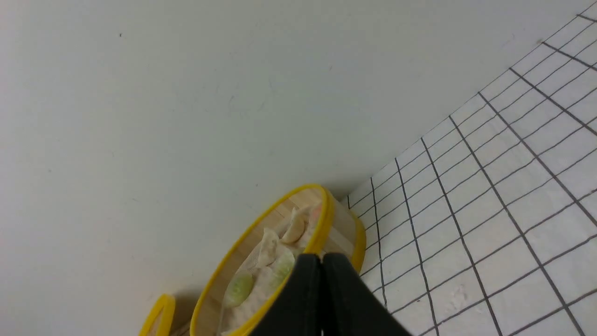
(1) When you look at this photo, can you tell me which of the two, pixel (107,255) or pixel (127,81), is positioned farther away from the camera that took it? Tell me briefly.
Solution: Pixel (107,255) is farther.
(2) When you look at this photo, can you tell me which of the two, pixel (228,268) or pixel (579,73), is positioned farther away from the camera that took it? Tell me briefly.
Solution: Pixel (228,268) is farther.
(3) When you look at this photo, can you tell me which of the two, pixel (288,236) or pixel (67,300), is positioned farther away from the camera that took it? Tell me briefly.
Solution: Pixel (67,300) is farther.
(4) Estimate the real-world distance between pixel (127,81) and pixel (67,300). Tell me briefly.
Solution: About 45.5 centimetres, straight-line.
